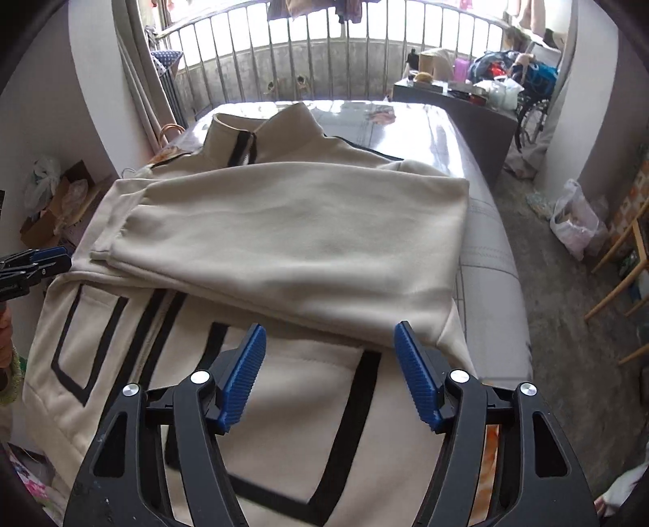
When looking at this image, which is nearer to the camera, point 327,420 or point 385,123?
point 327,420

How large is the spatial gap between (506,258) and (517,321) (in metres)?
0.063

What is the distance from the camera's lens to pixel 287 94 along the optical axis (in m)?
1.704

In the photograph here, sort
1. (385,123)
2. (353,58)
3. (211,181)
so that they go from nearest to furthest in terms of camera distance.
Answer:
(211,181)
(385,123)
(353,58)

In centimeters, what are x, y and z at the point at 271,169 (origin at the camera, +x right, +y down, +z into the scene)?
(-5.7, -9.4, 22.0)

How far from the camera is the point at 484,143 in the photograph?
0.811m

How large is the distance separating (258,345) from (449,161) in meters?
0.313

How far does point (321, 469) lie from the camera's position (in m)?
0.106

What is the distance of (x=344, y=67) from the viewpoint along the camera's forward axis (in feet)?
4.951

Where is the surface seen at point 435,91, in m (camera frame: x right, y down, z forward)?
(0.428, -0.738, 0.779)

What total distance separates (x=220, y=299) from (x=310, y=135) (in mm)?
234

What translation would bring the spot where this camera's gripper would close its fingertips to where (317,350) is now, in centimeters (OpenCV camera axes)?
(-1.0, 1.3, 1.7)

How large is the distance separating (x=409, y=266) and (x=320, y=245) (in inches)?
2.49

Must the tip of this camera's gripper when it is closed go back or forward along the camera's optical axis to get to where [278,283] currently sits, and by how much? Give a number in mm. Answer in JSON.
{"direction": "forward", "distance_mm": 24}

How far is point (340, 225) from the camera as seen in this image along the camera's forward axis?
0.186 metres

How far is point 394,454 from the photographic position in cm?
10.6

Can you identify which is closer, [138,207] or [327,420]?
[327,420]

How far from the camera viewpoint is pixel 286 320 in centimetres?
15.5

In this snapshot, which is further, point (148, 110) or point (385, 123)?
point (148, 110)

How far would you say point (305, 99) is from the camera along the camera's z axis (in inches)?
68.55

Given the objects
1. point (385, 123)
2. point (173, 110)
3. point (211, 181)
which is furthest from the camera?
point (173, 110)

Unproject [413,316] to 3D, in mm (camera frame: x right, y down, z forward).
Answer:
(49, 29, 142)

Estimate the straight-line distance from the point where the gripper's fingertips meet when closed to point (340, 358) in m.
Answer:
0.024

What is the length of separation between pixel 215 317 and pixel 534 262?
1037 mm

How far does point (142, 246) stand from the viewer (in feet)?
0.583

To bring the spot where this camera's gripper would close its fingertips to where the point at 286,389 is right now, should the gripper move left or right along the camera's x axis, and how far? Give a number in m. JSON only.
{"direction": "left", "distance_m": 0.027}

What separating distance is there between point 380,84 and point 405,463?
7.353ft
